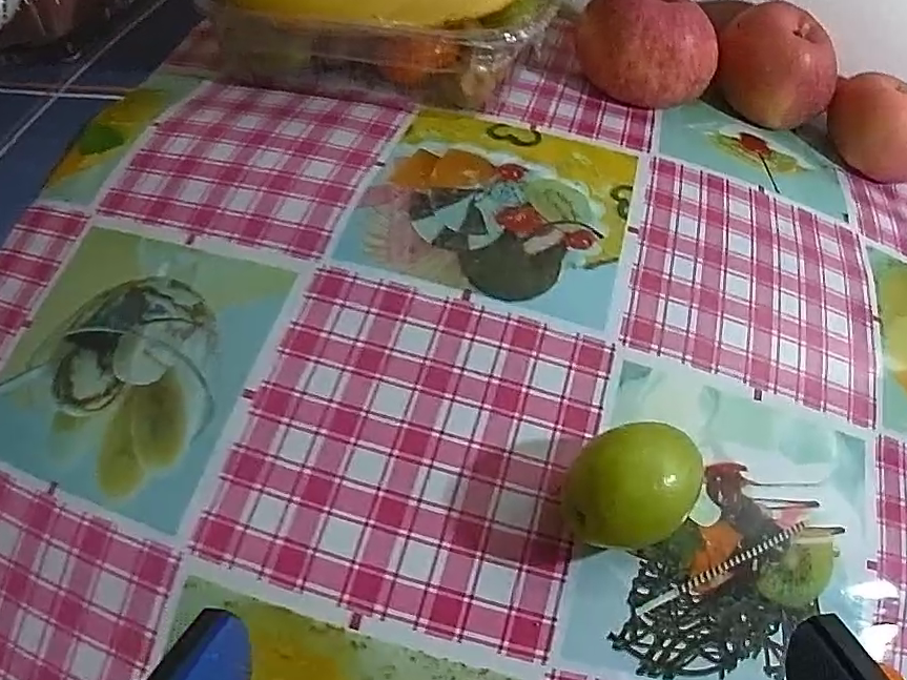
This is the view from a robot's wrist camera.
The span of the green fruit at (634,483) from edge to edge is 4.5 cm.
